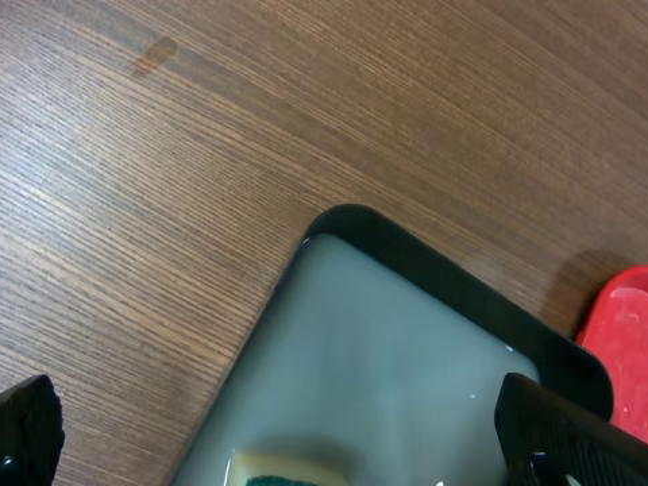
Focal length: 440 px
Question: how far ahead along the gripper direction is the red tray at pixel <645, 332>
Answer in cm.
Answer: 15.9

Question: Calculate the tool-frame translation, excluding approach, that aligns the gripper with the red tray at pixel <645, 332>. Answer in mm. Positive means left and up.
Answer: [-241, -105]

